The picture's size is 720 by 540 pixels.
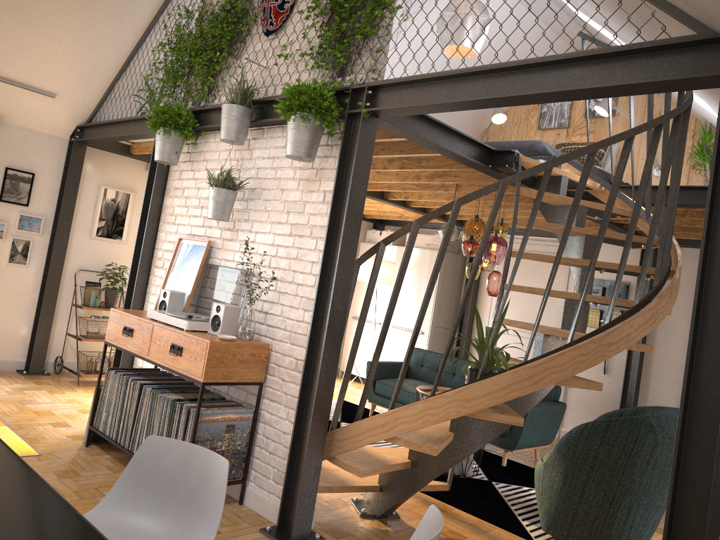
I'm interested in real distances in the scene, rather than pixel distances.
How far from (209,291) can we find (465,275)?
16.2ft

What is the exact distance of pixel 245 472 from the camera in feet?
12.2

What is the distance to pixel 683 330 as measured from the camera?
6588 millimetres

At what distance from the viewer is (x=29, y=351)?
6.21 m

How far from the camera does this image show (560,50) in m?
7.82

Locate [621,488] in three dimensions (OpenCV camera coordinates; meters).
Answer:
(1.53, 1.44, 3.65)

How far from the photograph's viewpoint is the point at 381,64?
145 inches

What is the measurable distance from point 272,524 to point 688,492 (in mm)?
2242

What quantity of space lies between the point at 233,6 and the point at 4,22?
6.83ft

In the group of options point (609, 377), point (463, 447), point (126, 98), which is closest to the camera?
point (463, 447)

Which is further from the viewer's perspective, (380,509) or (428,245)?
(428,245)

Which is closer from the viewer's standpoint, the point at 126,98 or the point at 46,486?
the point at 46,486

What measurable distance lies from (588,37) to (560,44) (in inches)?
108

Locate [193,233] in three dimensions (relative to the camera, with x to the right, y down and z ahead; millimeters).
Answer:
(-1231, -77, 4611)

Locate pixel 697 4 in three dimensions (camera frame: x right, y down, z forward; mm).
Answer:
(1153, -817, 2131)

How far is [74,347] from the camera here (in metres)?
6.57

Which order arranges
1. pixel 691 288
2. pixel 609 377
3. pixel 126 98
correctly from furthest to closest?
pixel 609 377 → pixel 691 288 → pixel 126 98

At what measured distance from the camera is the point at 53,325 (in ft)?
21.0

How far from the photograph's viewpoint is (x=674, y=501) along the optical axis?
2.13 m

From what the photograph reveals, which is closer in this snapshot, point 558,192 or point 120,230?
point 558,192

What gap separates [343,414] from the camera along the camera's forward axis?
21.8 feet

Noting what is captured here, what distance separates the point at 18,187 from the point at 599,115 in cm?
647

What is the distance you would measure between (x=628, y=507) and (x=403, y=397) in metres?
2.96
